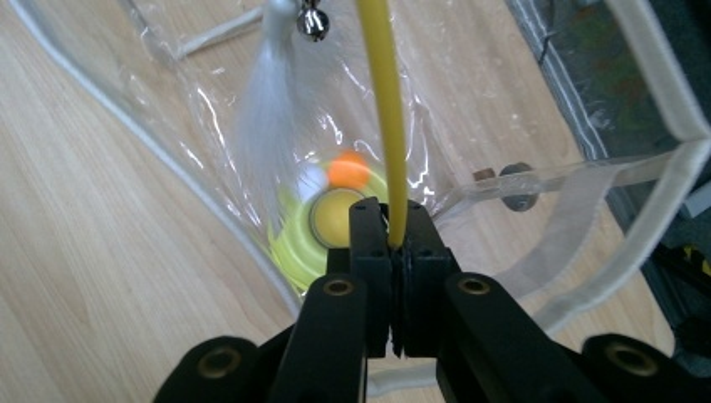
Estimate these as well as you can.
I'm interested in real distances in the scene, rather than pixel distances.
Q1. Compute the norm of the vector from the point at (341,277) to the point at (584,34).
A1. About 1.458 m, straight-line.

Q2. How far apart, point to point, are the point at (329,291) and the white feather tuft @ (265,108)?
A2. I get 0.275 m.

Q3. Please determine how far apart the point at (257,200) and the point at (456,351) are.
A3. It comes to 0.267 m.

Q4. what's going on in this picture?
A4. a black gripper is holding a thin yellow stick over a clear plastic bag with pale edging, with a round green toy, some small balls and a white fluffy tuft in view on a wooden table.

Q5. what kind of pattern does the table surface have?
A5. light wood grain

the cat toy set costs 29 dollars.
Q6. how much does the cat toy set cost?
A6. it costs 29 dollars.

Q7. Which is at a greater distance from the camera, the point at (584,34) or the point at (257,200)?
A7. The point at (584,34).

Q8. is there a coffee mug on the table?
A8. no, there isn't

